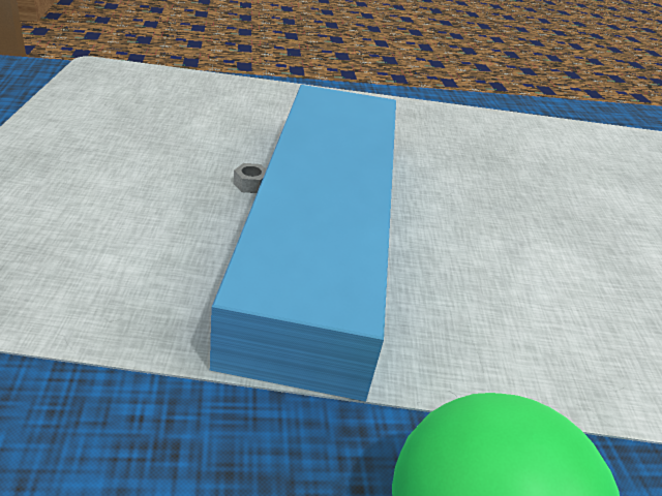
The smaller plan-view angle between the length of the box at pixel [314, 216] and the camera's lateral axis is 84°.
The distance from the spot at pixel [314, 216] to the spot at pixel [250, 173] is 10.5 centimetres.
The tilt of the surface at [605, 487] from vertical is 53°.
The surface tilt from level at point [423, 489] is 63°.
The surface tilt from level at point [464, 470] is 37°.
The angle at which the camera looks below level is 37°.
